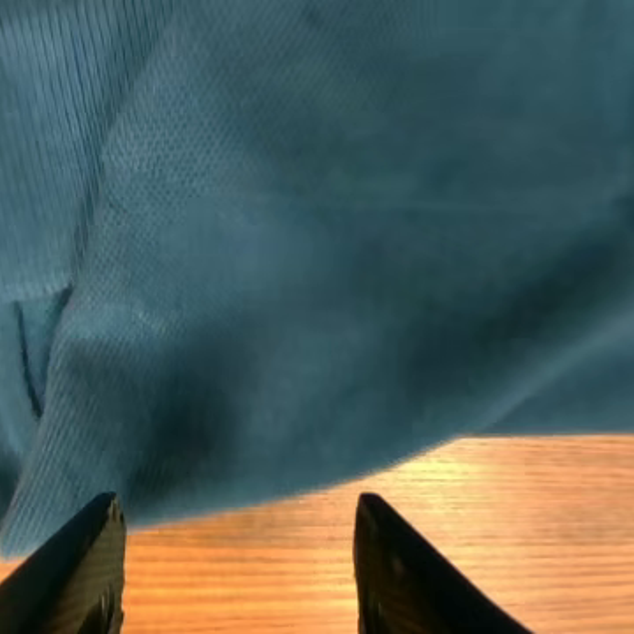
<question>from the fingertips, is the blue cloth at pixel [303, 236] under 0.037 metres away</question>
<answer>No.</answer>
